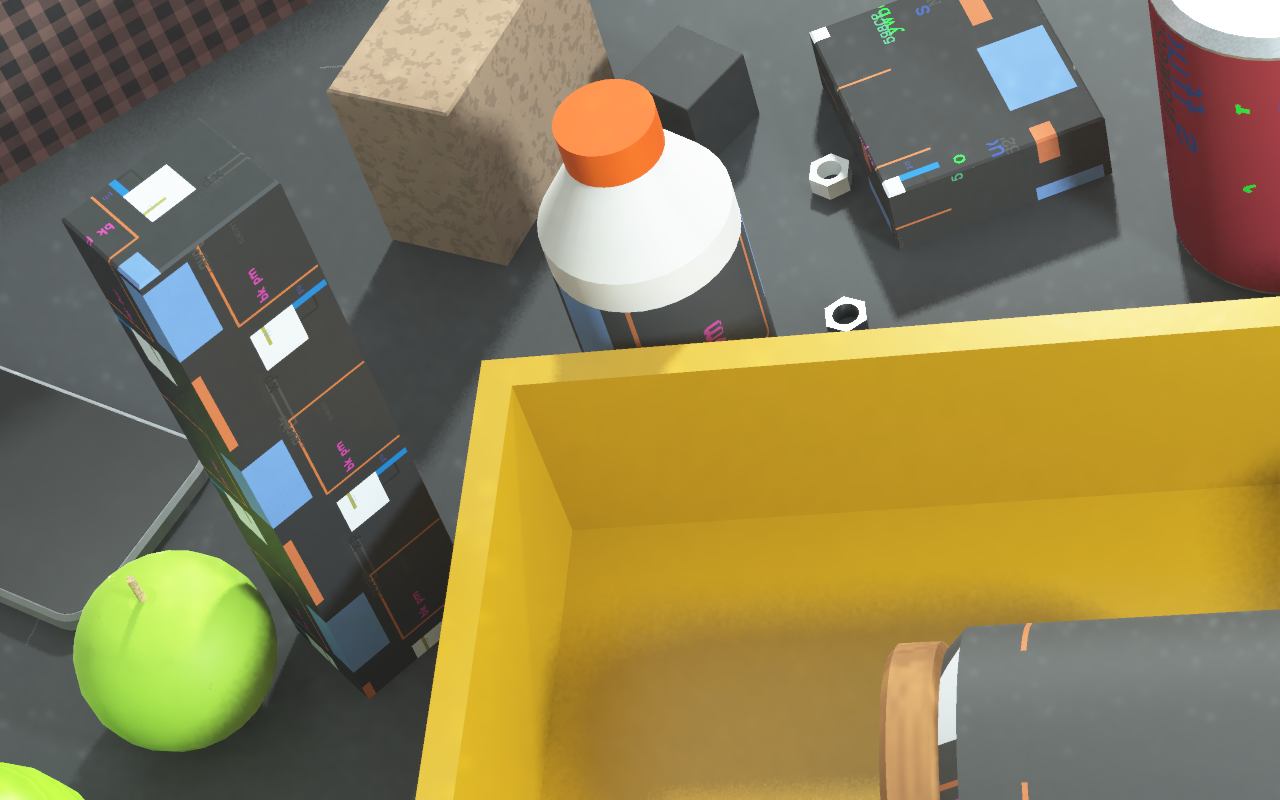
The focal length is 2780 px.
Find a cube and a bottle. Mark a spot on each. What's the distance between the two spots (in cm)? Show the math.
Cube: pixel (698, 88), depth ≈ 92.3 cm
Bottle: pixel (645, 230), depth ≈ 79.1 cm
Difference in the image plane ≈ 5.8 cm
Depth difference = 92.3 - 79.1 = 13.2 cm
Total distance = sqrt(difference in the image plane^2 + depth difference^2) = sqrt(5.8^2 + 13.2^2) = 14.4 cm
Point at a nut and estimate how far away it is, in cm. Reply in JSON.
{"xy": [827, 169], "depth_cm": 92.3}
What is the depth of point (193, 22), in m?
1.12
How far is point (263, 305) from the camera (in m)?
0.72
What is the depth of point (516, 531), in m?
0.79
